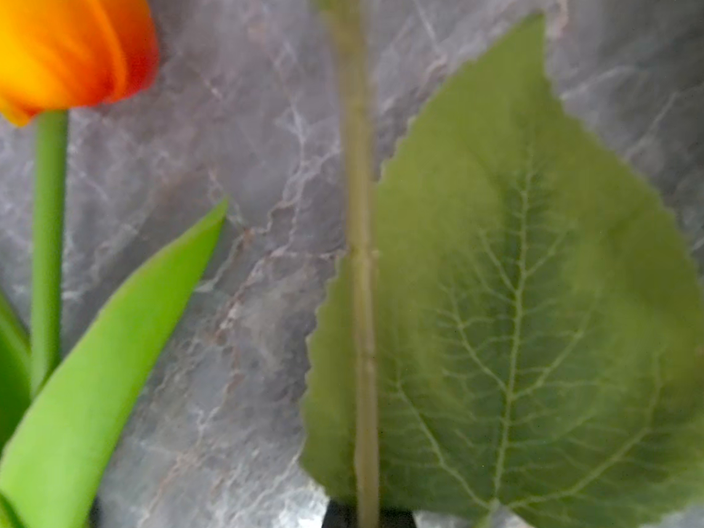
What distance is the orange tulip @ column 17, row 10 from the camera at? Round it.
6 cm.
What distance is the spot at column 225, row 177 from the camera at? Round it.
9 cm.
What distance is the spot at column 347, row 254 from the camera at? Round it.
9 cm.
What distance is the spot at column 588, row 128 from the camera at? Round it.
8 cm.
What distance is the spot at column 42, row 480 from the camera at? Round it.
9 cm.
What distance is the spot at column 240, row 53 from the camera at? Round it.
8 cm.
